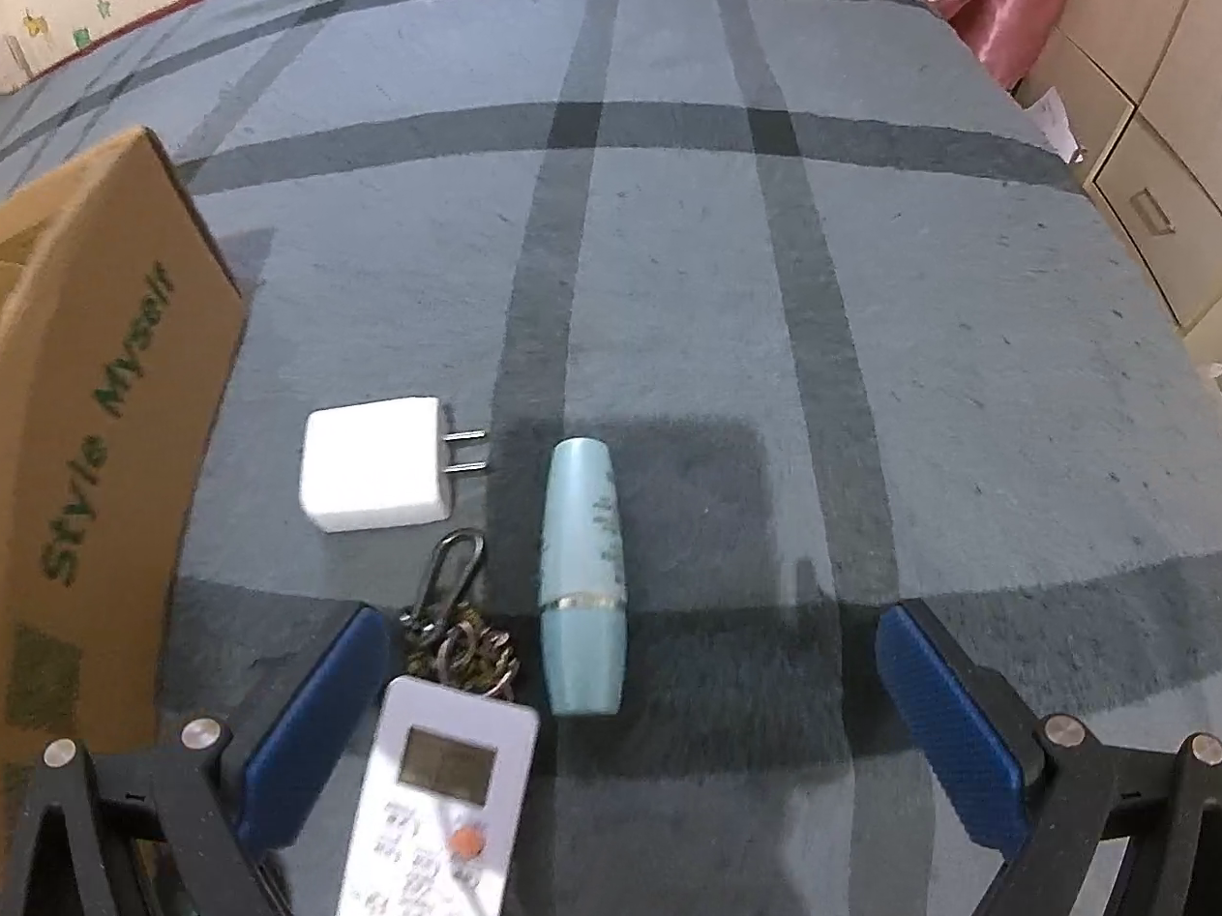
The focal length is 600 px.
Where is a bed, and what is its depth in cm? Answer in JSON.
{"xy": [840, 304], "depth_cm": 24.7}
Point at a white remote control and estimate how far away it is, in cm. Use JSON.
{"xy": [431, 843], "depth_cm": 13.4}
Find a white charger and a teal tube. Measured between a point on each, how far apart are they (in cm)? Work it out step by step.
White charger: at (375, 469), depth ≈ 18.6 cm
Teal tube: at (583, 576), depth ≈ 16.9 cm
Difference in the image plane ≈ 7.8 cm
Depth difference = 18.6 - 16.9 = 1.7 cm
Straight-line distance = sqrt(difference in the image plane^2 + depth difference^2) = sqrt(7.8^2 + 1.7^2) = 8.0 cm
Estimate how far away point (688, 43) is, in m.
0.38
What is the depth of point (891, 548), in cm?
19.1
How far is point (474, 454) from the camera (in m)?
0.21
